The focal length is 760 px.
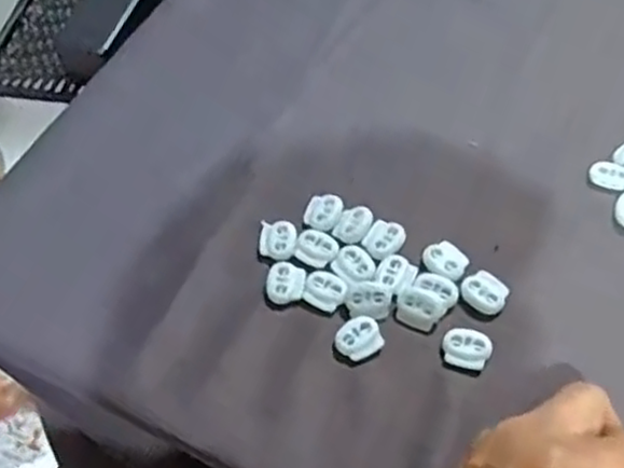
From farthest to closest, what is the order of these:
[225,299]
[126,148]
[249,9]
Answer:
[249,9] > [126,148] > [225,299]

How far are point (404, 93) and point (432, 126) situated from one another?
1.24 inches

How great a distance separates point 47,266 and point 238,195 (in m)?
0.106

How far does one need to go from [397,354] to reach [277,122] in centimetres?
16.3

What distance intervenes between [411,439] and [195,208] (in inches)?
6.56

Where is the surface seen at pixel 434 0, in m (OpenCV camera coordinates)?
(0.081, -0.154, 0.501)

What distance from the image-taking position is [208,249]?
0.396 m

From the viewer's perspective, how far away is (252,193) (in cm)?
41.3

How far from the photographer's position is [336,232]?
0.394 metres

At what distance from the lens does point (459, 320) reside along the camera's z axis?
36.2 centimetres

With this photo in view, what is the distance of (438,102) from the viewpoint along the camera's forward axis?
450mm

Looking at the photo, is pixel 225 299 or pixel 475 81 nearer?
pixel 225 299

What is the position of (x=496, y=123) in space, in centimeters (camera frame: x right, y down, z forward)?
(10.6, -6.4, 43.7)

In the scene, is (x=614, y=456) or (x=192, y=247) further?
(x=192, y=247)

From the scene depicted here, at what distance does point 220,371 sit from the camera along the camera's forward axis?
36.0 cm

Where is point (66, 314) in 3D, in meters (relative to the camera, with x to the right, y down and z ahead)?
(-0.122, 0.040, 0.376)

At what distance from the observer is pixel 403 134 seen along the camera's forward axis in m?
0.437

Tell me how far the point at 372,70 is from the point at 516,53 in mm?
90

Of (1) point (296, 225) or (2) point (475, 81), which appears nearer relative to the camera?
(1) point (296, 225)

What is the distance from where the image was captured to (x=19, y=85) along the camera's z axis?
72.8 cm

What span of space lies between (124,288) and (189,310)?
0.036 m

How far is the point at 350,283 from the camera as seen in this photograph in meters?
0.375

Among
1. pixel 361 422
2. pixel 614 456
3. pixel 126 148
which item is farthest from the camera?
pixel 126 148
